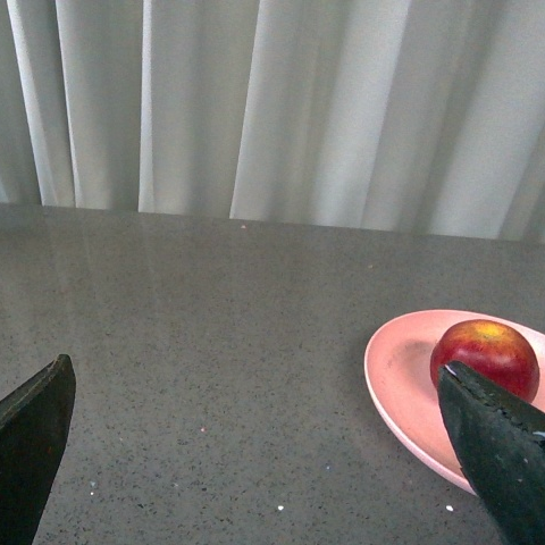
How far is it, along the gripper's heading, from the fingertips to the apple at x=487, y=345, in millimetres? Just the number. 212
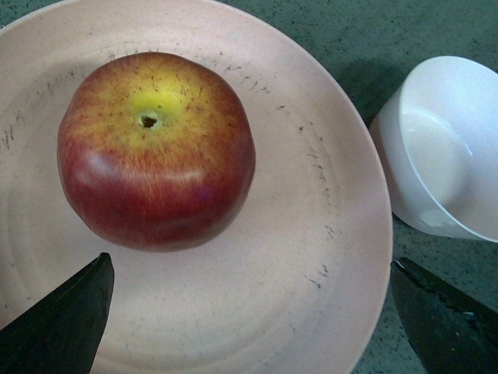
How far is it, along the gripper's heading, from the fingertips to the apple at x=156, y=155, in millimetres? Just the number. 27
